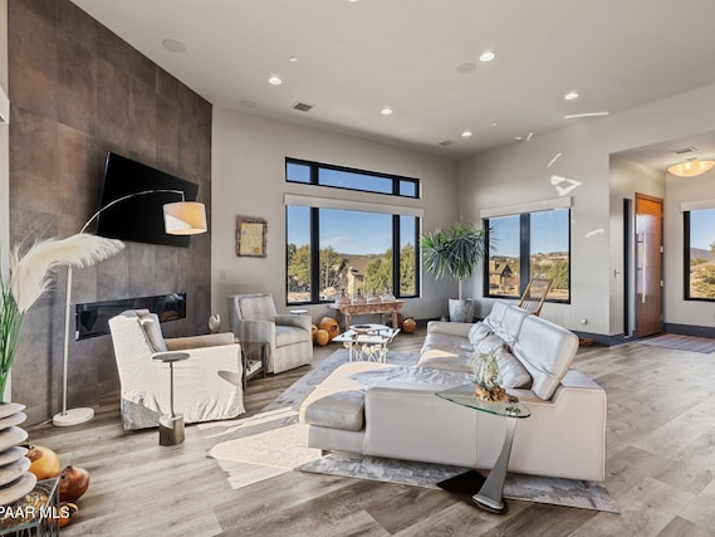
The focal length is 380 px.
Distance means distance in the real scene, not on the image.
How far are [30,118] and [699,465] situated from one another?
550 centimetres

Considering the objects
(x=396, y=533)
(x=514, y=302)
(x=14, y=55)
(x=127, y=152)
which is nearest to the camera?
(x=396, y=533)

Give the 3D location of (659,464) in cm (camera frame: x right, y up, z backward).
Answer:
(196, -128, -255)

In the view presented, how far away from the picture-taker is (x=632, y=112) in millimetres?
5832

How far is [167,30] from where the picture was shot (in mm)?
3778

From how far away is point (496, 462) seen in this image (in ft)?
6.97

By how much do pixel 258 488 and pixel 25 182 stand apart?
2.97 m

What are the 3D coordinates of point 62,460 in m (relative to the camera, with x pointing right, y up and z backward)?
(-1.97, -1.28, -2.48)

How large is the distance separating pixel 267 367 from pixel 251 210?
2623mm

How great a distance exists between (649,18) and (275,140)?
4.77m

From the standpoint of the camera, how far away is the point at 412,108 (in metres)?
5.78

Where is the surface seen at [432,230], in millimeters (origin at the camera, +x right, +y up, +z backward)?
(1589, 801, -8143)

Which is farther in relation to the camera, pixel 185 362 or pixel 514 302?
pixel 514 302

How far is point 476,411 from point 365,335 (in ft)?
8.35

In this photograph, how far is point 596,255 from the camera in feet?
20.6

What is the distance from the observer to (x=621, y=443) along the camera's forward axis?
9.36 feet

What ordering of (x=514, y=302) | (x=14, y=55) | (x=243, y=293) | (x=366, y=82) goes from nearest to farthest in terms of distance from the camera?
1. (x=14, y=55)
2. (x=366, y=82)
3. (x=243, y=293)
4. (x=514, y=302)

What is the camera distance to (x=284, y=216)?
6.25 m

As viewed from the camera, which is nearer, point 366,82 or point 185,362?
point 185,362

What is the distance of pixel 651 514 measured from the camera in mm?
2032

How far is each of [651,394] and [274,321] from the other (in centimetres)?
429

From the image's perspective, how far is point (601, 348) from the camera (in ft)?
19.7

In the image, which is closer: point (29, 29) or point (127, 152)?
point (29, 29)
